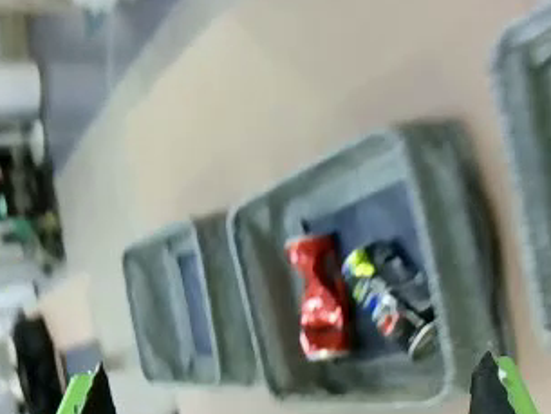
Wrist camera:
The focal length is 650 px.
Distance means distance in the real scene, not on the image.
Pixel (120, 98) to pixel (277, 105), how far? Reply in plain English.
That's roughly 311.9cm.

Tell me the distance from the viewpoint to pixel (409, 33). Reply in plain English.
Close to 57.6cm.

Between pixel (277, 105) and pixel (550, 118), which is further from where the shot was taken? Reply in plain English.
Pixel (277, 105), it's more distant.

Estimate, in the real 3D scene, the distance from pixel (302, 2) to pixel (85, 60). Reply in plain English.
386.5cm or so.

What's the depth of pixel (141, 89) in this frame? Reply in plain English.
342.3cm.

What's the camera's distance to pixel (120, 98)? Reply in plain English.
Somewhere near 371.6cm.

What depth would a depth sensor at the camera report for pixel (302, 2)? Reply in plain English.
Somewhere near 70.5cm.

